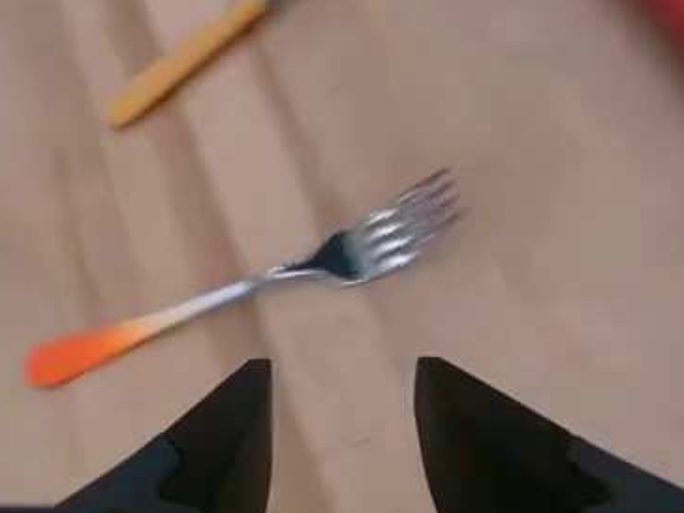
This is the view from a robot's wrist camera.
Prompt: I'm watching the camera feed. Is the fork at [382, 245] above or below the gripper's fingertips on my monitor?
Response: above

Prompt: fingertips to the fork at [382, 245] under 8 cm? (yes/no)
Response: no

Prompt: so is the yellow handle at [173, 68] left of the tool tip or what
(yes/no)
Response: yes

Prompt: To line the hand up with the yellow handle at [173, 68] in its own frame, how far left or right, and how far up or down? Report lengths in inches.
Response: left by 2.5 in, up by 1.7 in

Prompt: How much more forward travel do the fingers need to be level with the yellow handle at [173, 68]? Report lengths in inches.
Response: about 8.6 in

